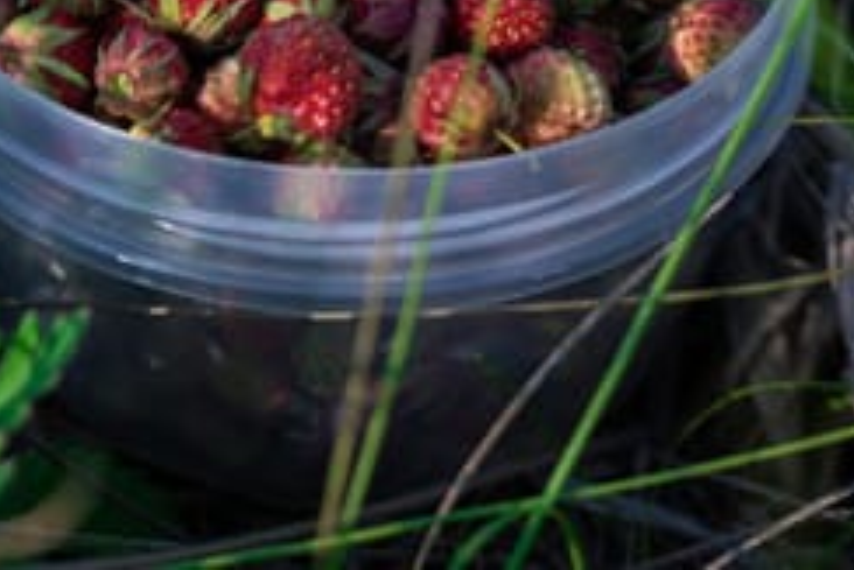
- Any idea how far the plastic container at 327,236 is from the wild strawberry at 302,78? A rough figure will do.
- Around 2cm, point to point.
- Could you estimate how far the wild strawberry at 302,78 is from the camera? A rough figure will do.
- Roughly 35cm from the viewpoint.
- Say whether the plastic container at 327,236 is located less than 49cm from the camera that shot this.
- Yes
